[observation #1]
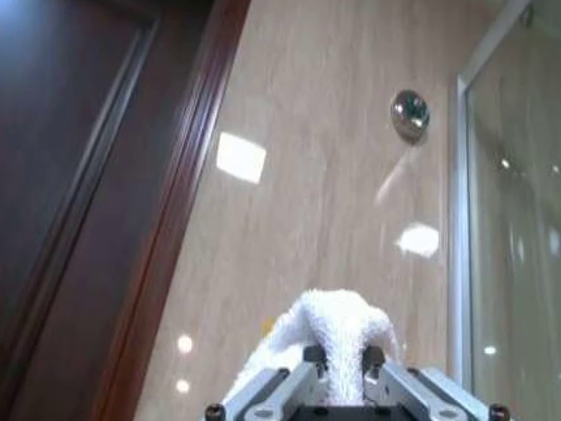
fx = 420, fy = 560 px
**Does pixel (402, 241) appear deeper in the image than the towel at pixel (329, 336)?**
yes

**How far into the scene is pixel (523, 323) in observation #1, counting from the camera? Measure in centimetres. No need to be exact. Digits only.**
68

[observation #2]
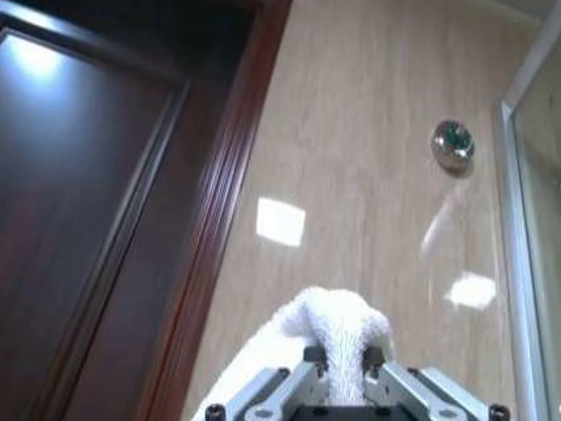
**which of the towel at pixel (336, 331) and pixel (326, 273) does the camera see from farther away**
pixel (326, 273)

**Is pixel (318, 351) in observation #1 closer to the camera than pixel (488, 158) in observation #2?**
yes

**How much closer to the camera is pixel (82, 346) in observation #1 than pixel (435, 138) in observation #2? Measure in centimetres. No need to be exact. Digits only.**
15

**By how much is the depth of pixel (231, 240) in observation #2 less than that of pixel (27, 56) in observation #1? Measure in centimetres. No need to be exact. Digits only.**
18

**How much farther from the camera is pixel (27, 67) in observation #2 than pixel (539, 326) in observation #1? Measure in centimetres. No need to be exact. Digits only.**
33

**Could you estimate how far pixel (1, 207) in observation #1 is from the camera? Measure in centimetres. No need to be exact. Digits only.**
78

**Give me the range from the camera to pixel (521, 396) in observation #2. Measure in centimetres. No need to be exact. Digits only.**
65

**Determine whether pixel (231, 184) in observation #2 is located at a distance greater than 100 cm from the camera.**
no

